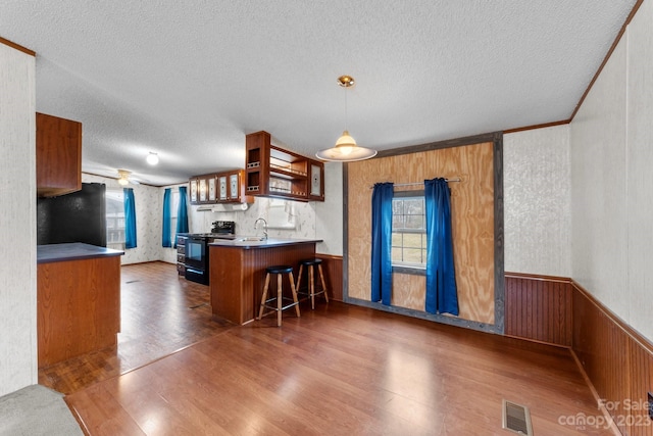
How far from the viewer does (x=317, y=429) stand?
5.12 feet

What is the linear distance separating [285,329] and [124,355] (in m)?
1.52

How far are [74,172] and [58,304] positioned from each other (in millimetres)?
1172

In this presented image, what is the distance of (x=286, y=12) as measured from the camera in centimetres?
134

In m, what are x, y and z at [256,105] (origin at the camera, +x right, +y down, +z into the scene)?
(-0.66, -1.06, 2.43)

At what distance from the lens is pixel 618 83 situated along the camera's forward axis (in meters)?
1.48

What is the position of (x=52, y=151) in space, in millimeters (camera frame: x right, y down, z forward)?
(-2253, -546, 2121)

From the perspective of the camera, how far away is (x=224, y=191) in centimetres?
569

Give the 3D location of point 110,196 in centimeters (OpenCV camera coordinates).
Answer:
(-574, -57, 686)

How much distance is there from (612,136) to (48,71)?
3979mm

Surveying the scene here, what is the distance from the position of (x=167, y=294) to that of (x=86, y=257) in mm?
2258

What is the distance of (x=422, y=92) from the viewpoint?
2.12m

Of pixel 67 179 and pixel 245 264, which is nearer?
pixel 67 179

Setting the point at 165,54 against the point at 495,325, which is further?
the point at 495,325

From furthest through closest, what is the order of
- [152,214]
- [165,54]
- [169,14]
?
[152,214]
[165,54]
[169,14]

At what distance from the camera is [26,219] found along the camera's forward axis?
1.70 metres

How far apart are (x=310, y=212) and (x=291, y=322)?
193 cm

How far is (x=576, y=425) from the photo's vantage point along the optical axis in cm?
162

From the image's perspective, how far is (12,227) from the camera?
5.39 ft

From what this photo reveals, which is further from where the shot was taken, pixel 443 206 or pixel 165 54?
pixel 443 206

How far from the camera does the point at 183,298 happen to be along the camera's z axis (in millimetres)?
4188

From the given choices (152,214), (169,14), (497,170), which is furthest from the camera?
(152,214)

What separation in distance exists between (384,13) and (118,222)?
8.21 m
